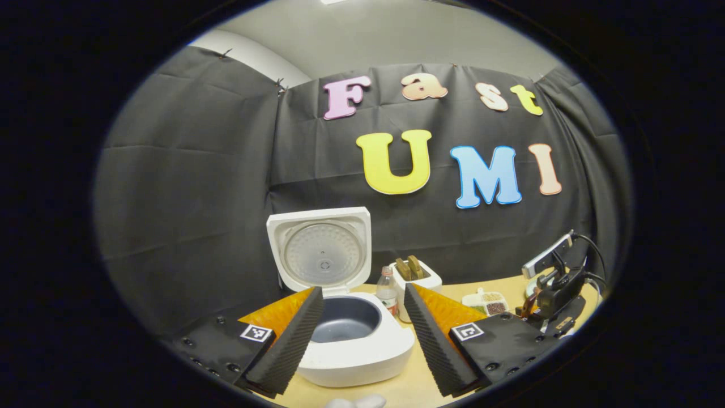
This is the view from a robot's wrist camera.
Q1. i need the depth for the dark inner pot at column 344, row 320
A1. 437 mm, roughly.

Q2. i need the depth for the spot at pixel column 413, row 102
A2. 785 mm, roughly.

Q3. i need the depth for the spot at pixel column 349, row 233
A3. 442 mm, roughly.

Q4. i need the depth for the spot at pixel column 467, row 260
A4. 741 mm, roughly.

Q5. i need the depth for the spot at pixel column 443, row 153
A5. 750 mm, roughly.

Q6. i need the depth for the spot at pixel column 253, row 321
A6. 72 mm, roughly.

